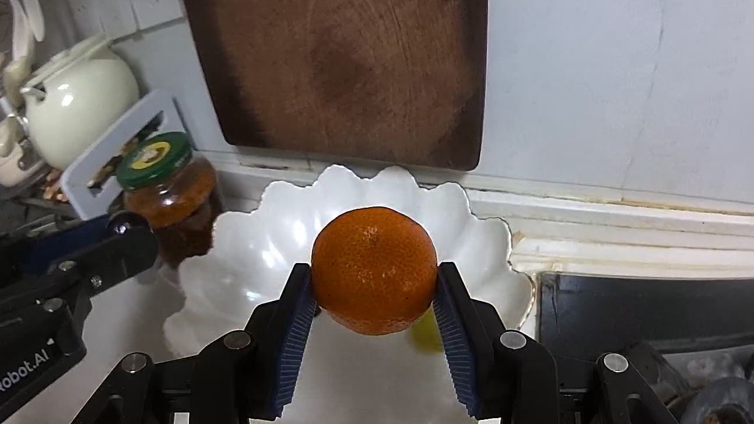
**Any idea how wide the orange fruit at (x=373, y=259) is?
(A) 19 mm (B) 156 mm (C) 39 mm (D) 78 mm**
C

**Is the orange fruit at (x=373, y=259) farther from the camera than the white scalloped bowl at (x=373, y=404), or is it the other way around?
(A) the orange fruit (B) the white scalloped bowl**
B

